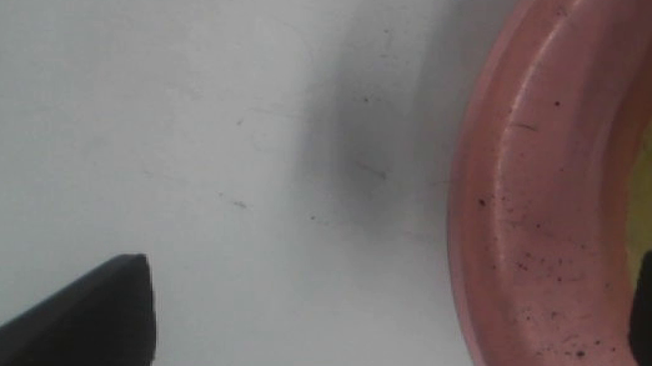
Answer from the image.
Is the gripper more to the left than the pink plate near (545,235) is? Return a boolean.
True
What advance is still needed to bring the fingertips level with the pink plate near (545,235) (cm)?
It's 6.6 centimetres.
